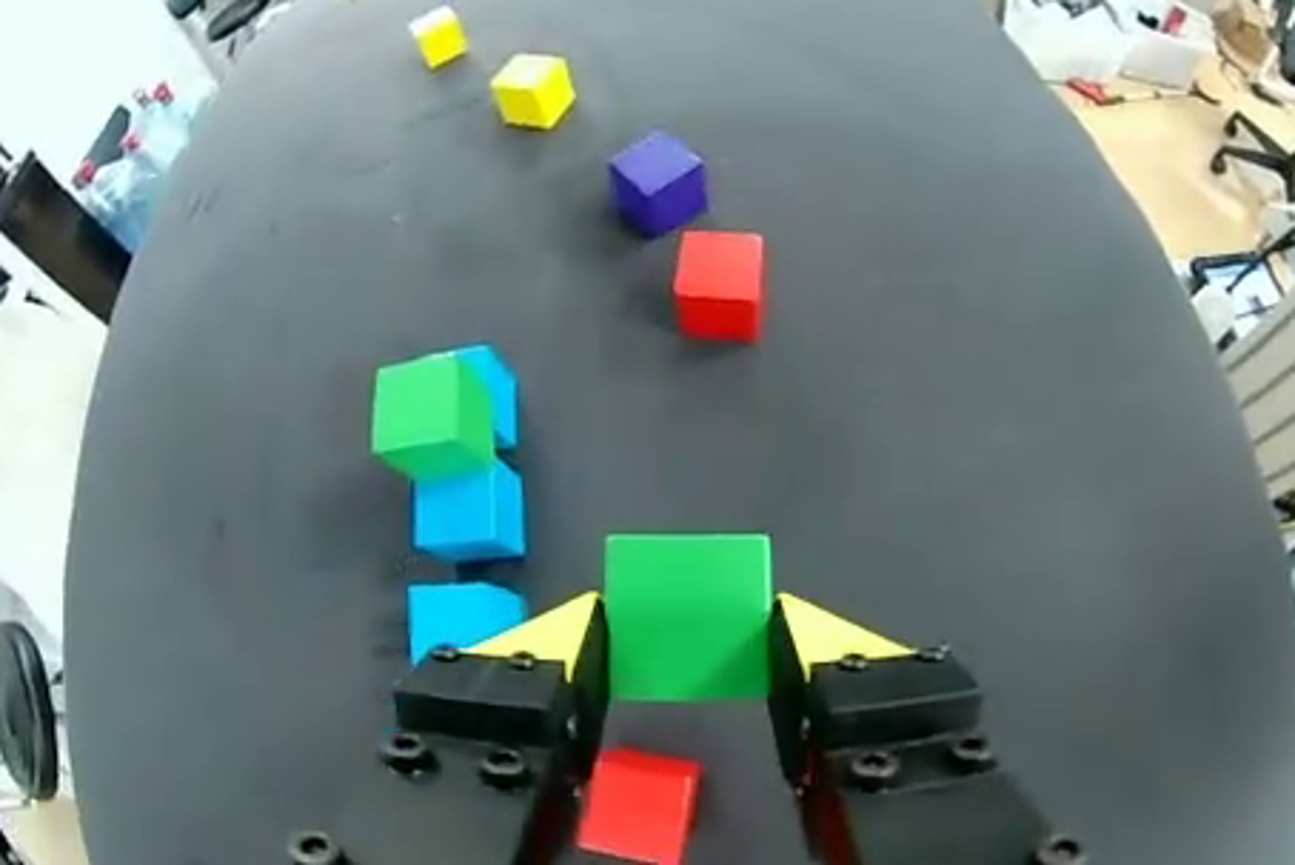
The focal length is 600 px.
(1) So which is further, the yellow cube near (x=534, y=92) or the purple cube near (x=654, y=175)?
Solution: The yellow cube
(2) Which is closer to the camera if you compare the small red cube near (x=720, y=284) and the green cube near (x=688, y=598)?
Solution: The green cube
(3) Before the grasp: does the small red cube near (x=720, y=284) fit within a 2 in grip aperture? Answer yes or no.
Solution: Yes
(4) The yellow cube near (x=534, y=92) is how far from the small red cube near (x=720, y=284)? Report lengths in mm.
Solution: 165 mm
